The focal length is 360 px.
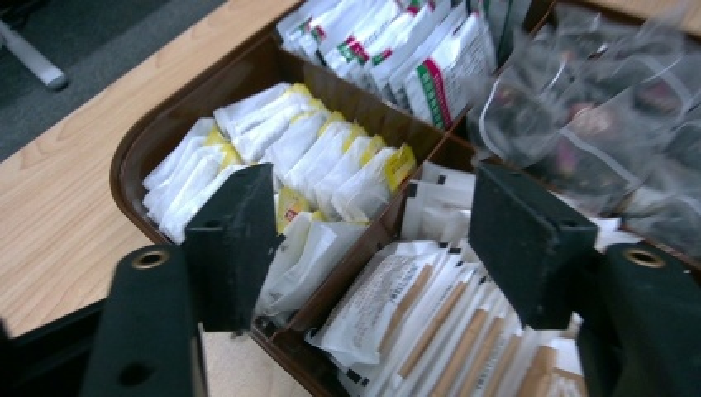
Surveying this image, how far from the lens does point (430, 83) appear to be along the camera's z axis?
18.4 cm

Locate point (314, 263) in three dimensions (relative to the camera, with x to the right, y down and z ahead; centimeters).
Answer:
(-1.4, 2.5, 13.7)

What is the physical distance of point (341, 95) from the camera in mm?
212

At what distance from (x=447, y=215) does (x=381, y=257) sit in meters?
0.037

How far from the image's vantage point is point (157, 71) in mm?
296

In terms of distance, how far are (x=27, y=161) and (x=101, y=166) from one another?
0.058m

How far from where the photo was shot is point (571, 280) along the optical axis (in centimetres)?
7.6

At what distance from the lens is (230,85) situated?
0.699 ft

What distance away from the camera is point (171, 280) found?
0.065 metres

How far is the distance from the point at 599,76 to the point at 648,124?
0.034 m

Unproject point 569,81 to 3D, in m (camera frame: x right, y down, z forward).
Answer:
(0.113, -0.060, 0.184)

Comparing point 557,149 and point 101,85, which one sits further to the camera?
point 101,85

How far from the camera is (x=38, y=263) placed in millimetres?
215

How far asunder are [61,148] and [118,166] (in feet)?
0.449

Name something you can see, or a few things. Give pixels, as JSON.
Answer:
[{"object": "clear crinkled packets", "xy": [612, 124]}]

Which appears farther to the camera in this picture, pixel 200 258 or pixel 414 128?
pixel 414 128

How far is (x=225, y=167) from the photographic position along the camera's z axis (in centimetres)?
19.9

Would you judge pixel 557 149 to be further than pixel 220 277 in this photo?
Yes
